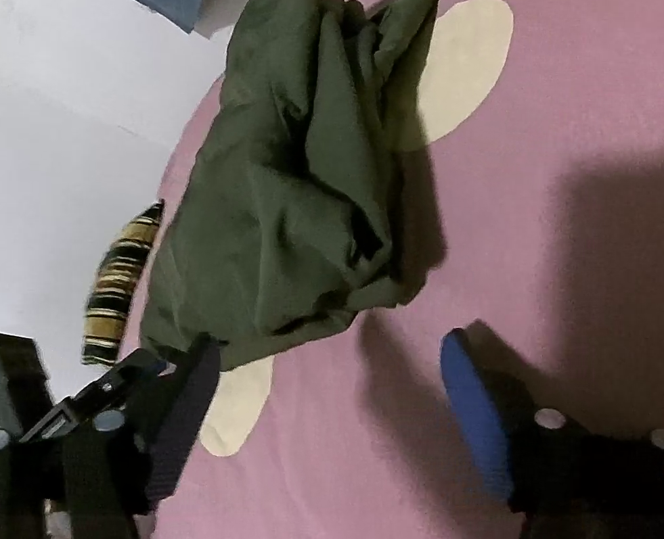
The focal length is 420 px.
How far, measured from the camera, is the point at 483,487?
0.339ft

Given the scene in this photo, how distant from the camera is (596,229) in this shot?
0.10m

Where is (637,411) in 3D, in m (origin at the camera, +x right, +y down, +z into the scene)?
(0.071, 0.035, 0.075)

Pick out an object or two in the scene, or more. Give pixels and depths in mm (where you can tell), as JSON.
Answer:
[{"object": "striped cushion", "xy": [122, 283], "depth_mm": 793}, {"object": "shirt", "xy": [292, 174]}]

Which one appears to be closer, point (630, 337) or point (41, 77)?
point (630, 337)

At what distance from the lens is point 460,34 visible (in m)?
0.18

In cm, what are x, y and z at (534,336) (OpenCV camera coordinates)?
(5.7, 2.0, 10.8)

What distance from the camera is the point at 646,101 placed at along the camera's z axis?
92 mm

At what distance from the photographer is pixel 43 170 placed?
1.18m

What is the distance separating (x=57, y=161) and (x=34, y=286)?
1.461ft

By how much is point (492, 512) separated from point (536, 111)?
13.2 cm

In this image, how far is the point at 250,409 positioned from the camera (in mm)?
236

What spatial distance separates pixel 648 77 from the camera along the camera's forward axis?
0.09 metres

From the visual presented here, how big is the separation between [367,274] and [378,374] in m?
0.04

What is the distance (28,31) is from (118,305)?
92.1 cm

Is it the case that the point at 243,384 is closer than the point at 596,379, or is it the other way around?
the point at 596,379

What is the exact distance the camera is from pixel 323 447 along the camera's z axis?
16.9 cm

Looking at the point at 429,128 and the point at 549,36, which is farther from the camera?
the point at 429,128
